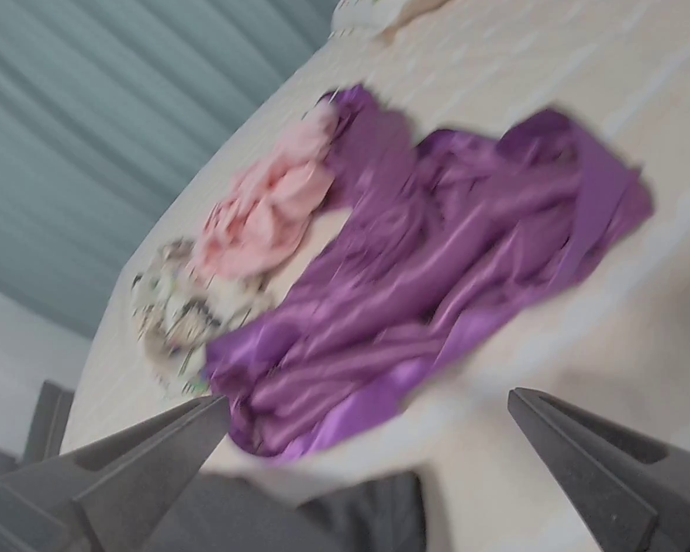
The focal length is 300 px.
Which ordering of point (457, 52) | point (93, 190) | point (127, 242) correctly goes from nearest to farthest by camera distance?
point (457, 52) → point (93, 190) → point (127, 242)

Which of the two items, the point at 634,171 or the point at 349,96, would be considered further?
the point at 349,96

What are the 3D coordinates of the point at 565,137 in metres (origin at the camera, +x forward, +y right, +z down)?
(0.127, 0.117, -0.072)

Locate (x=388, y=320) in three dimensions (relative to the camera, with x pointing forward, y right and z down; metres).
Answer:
(0.166, 0.024, 0.024)

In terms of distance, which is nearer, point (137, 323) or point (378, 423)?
point (378, 423)

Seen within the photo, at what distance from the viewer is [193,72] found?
1170 mm

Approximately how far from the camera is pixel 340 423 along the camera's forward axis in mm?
161

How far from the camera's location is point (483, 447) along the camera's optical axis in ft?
0.413

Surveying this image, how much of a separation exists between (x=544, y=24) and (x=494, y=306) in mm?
343

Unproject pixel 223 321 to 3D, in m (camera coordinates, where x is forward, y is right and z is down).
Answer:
(0.273, -0.113, 0.044)

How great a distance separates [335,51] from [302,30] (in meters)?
0.697

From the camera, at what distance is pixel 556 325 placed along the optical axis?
0.419 feet

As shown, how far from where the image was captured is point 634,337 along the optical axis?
0.099 meters

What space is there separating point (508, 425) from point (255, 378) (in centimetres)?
17.6

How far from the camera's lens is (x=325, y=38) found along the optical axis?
3.971 feet

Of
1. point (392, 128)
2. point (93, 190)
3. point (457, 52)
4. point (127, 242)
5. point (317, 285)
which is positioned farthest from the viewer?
point (127, 242)

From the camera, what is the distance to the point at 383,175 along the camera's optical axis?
0.694 feet

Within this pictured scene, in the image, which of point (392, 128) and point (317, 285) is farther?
point (392, 128)

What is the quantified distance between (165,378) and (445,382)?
0.851ft

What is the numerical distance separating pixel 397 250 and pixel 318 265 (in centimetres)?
6.4

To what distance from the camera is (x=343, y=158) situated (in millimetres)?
283

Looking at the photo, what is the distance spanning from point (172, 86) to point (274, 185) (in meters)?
1.428

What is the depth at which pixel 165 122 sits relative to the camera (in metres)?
1.291
